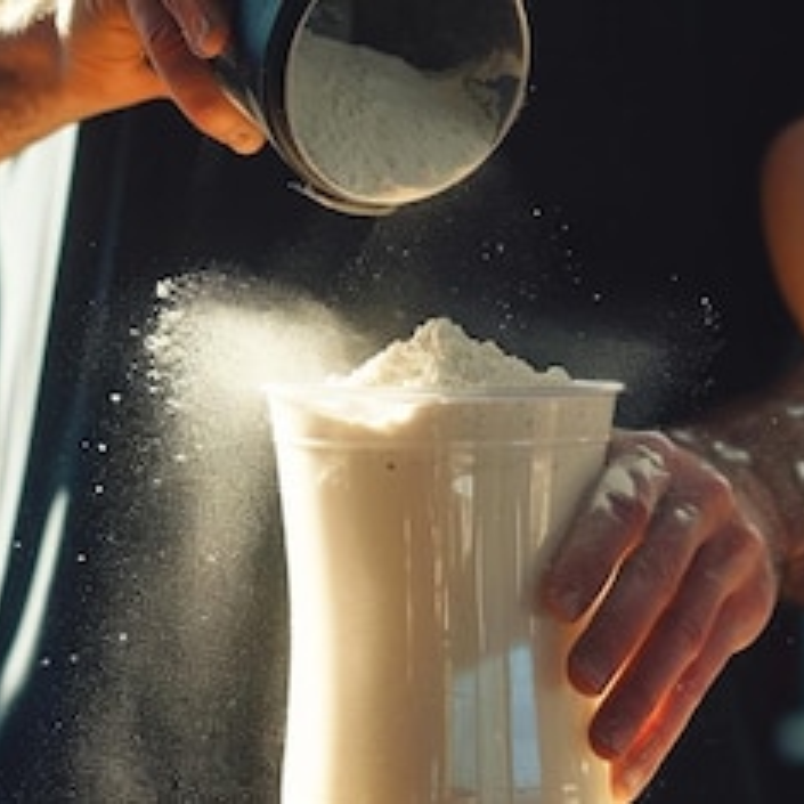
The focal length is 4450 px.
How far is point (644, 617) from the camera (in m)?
1.309
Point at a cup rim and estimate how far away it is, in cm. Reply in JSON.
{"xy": [446, 391], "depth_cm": 127.5}
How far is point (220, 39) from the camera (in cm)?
124.9
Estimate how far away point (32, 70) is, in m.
1.423
